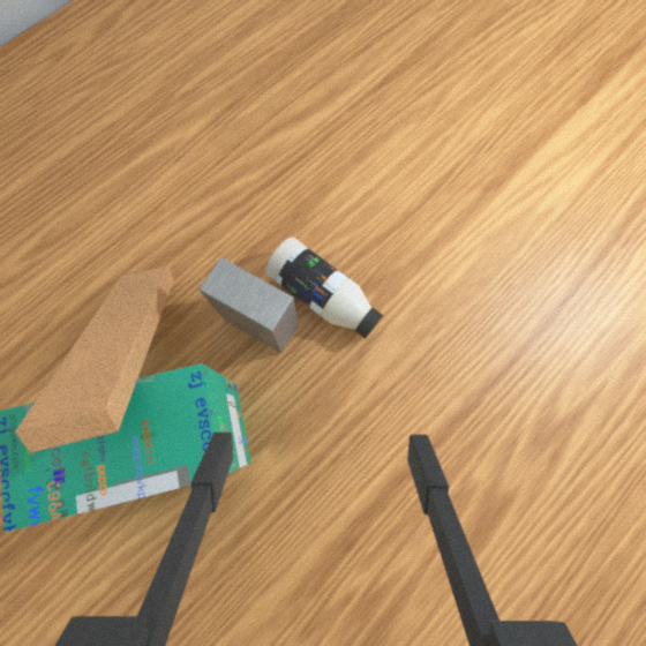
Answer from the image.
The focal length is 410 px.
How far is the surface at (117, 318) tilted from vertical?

44°.

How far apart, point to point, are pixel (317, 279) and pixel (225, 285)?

95 millimeters.

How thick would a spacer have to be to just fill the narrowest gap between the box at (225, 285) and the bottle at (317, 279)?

19 millimeters.

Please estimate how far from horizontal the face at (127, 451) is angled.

0°.

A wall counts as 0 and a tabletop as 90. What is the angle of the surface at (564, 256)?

90°.

